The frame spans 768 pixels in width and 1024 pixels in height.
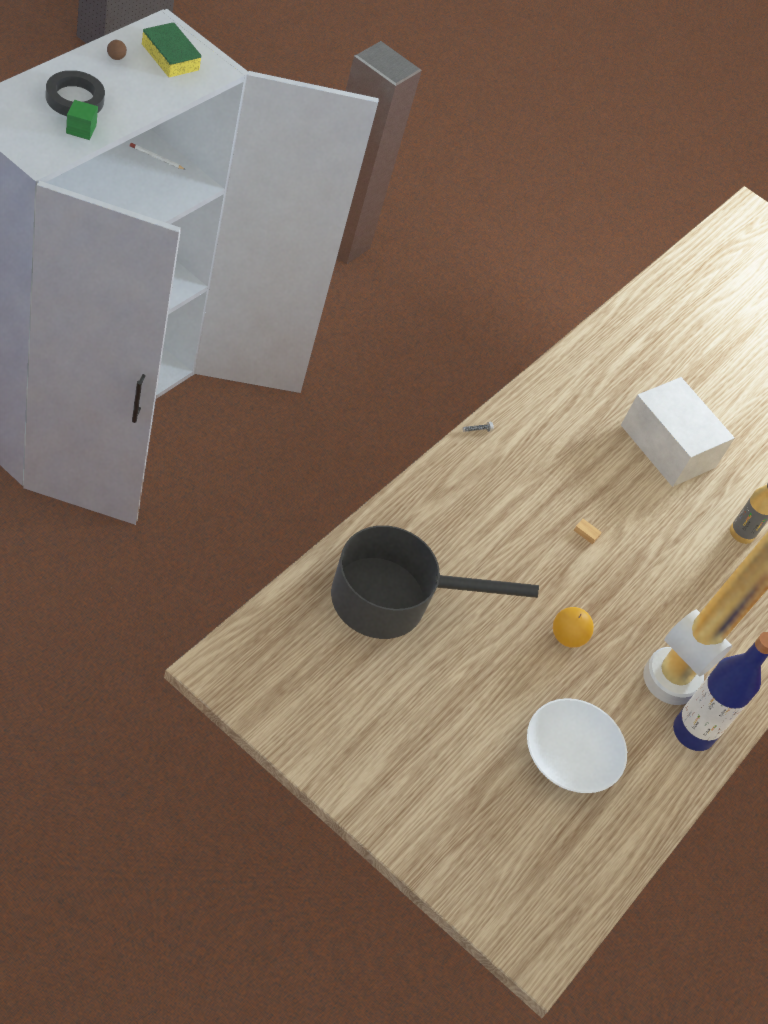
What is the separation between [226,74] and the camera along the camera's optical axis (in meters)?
3.07

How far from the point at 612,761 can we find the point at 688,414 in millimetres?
749

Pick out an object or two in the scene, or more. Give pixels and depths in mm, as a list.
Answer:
- box (677, 431): 2797 mm
- block (587, 531): 2709 mm

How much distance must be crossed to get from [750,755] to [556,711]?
1234mm

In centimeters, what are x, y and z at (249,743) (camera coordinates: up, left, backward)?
(-36.3, 21.1, -232.4)

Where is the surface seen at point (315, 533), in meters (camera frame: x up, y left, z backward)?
(-0.052, 0.167, -3.614)

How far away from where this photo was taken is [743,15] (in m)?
5.41

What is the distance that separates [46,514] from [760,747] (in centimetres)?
177.9

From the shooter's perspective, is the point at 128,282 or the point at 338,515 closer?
the point at 128,282

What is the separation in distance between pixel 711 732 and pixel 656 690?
12.8 centimetres

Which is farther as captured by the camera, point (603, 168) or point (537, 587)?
point (603, 168)

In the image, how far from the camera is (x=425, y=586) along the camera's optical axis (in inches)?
100.19

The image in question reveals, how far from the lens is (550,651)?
8.373 feet

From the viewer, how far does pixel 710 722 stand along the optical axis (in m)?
2.42

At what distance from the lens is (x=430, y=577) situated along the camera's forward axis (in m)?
2.52

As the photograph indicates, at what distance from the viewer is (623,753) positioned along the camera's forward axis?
2.42 m

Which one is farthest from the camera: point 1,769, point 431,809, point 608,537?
point 1,769

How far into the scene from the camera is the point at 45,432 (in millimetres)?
3320
